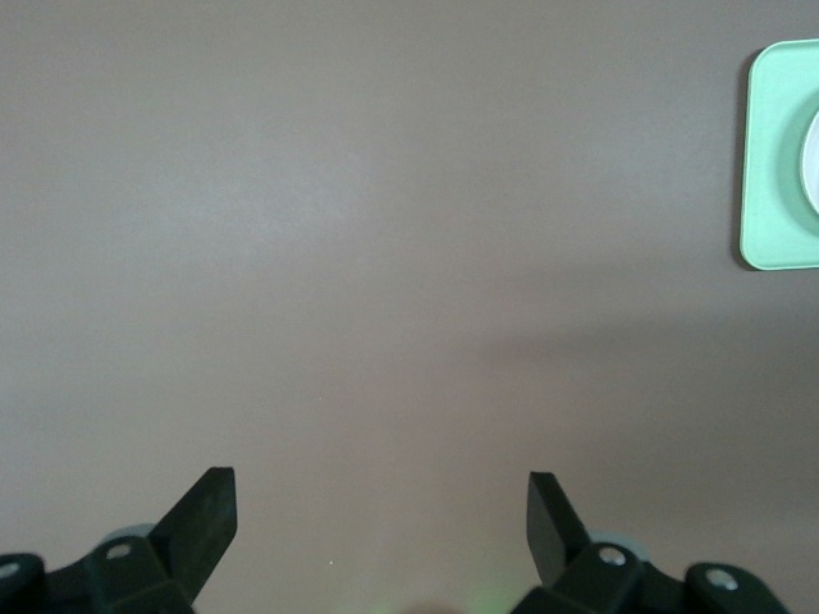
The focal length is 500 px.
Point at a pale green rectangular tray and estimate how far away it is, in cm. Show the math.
Pixel: (781, 223)
Endpoints: (779, 42), (779, 269)
Size in pixels = 269 − 42 = 227 px
Actual size ≈ 26.6 cm
Distance = focal length × actual size ÷ size in pixels = 500 × 26.6 ÷ 227 = 58.6 cm
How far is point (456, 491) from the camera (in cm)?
67.8
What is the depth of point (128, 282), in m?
0.65
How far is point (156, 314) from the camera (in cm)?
65.1
